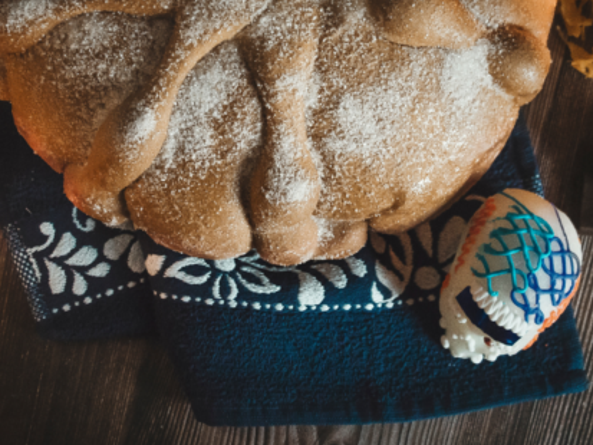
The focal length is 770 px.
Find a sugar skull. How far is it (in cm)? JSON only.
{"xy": [509, 276], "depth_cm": 25.4}
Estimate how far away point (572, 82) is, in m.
0.297
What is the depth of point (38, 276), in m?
0.296
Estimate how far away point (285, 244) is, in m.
0.235
